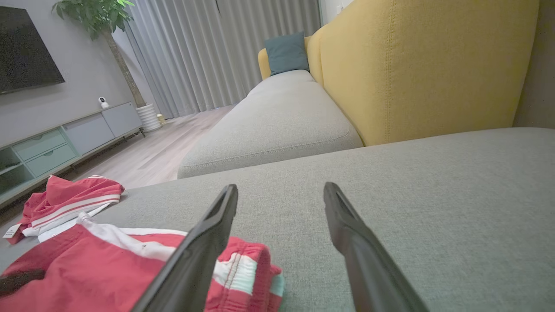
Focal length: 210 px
Between the garment at [70, 196] and pixel [467, 228], the one closer to the camera is pixel [467, 228].
In this image, the depth of pixel [83, 77] is roughly 8.1 feet.
Judging by eye, pixel [360, 139] is 1.9 feet from the camera.
Of pixel [244, 152] and pixel [184, 119], the more distant from the viewpoint is pixel [184, 119].
From the lens, pixel [306, 72] is about 7.1 feet away.
